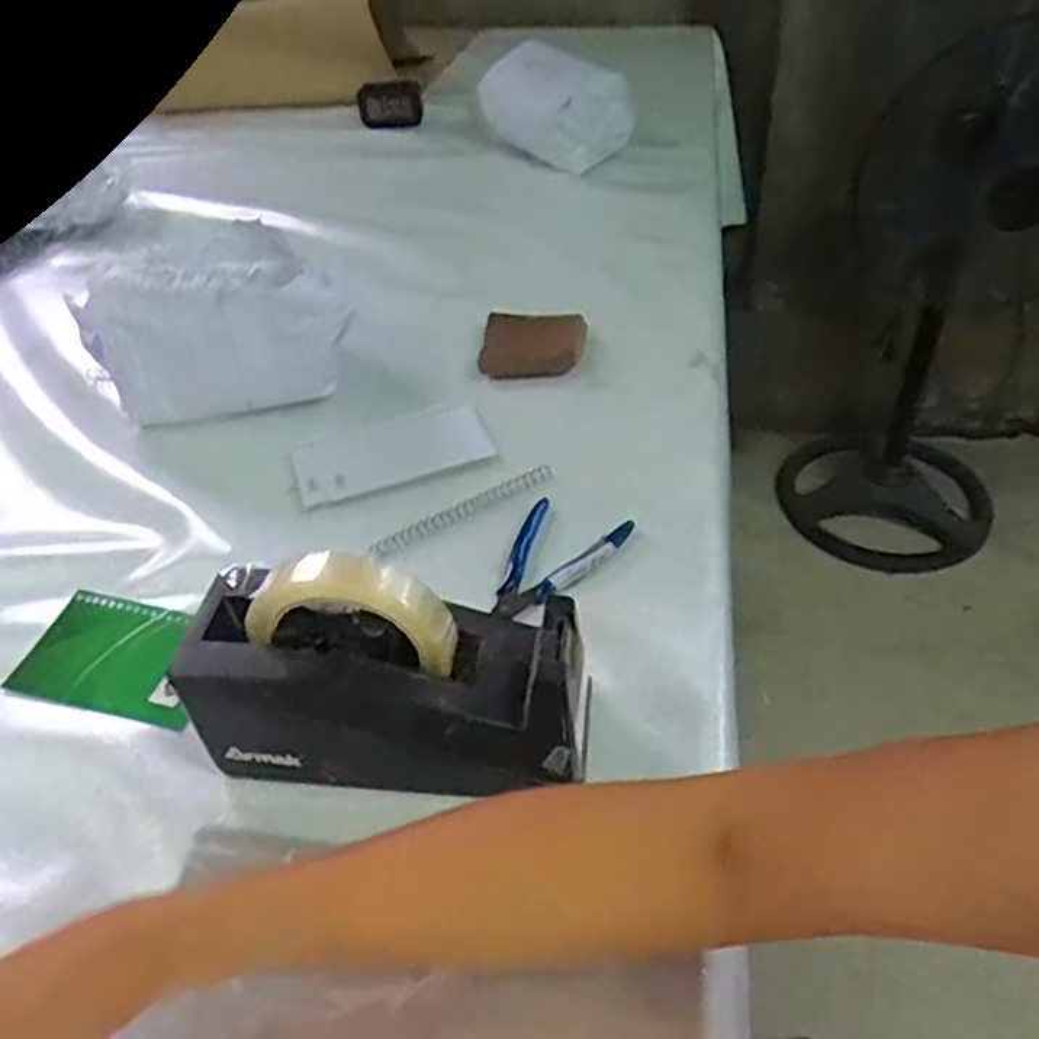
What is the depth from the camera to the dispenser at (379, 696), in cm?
42.9
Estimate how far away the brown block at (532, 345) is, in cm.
74.5
